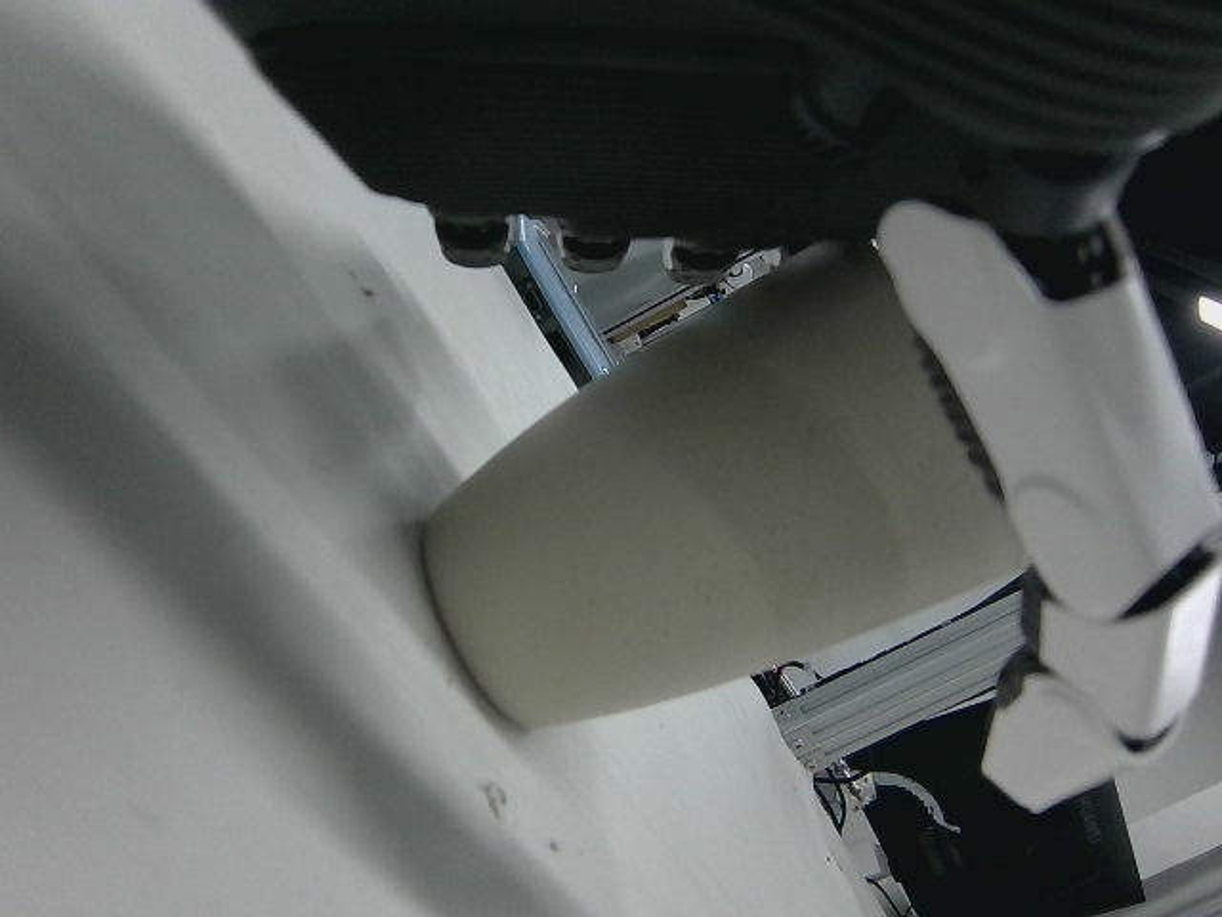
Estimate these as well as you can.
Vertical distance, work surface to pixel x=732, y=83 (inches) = 3.2
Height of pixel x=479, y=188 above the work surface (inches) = 2.2
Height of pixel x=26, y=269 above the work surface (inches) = 0.0
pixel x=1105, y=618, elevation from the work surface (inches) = 3.6
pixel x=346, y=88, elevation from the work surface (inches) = 1.9
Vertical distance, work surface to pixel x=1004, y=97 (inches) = 3.7
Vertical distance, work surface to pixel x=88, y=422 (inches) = 0.0
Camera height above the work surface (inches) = 2.5
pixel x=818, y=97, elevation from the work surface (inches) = 3.4
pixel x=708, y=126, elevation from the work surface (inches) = 3.0
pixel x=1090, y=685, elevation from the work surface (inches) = 3.5
